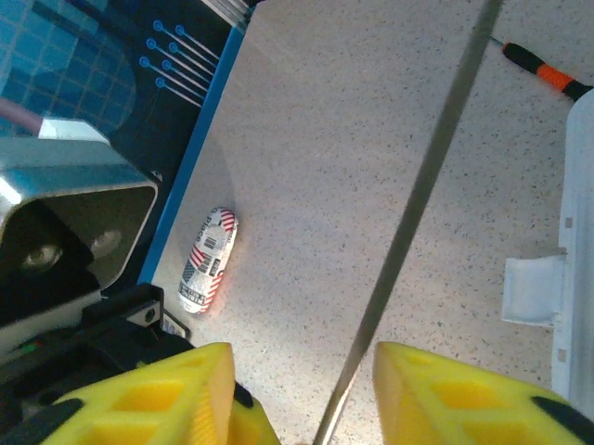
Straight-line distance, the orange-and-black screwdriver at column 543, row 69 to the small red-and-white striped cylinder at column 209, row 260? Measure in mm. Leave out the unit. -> 449
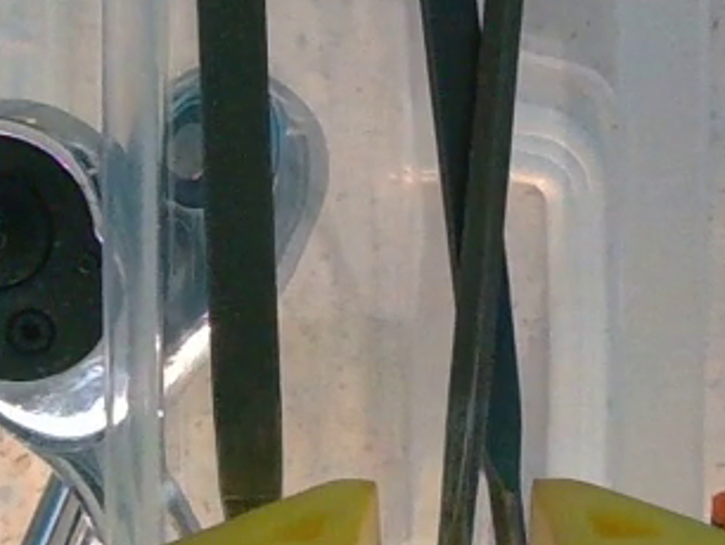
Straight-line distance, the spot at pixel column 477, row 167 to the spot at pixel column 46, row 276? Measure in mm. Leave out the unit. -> 50
